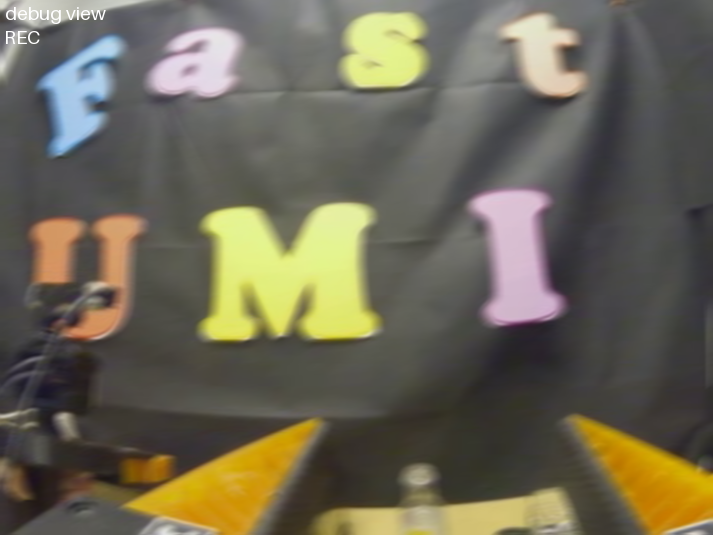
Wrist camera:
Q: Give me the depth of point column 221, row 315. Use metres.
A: 0.911 m
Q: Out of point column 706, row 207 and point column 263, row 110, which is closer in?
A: Point column 706, row 207
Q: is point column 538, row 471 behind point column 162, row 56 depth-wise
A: No
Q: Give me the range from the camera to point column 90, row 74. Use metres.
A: 0.962 m
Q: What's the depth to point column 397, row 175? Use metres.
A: 0.927 m
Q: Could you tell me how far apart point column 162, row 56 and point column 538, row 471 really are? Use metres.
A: 1.396 m
